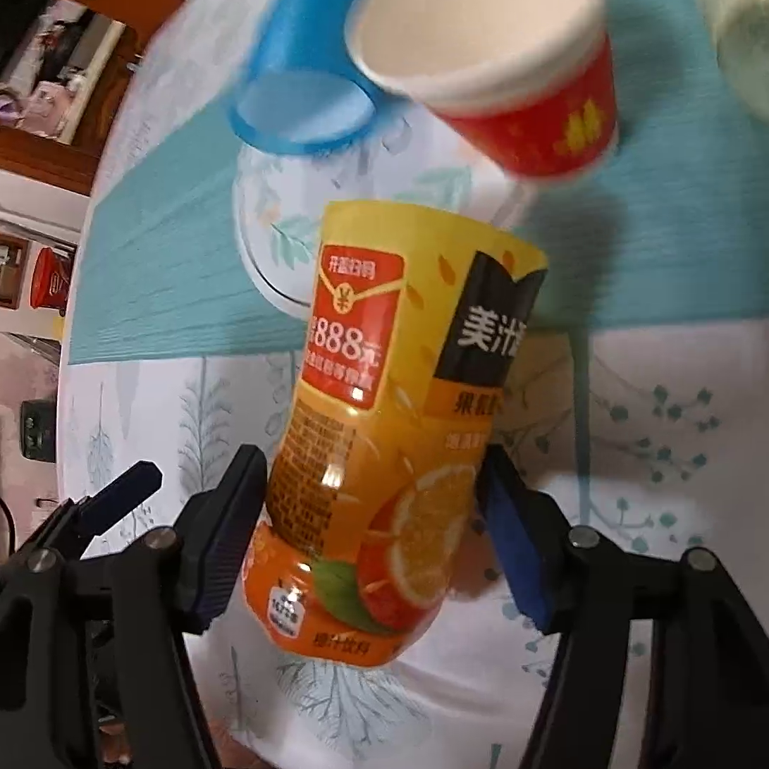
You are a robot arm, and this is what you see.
Comparing the blue cup near [299, 100] and the orange juice bottle-shaped cup near [425, 297], the more distant object is the blue cup.
The real width of the orange juice bottle-shaped cup near [425, 297] is roughly 49 mm.
The depth at the red paper cup near [488, 30] is 81 mm.
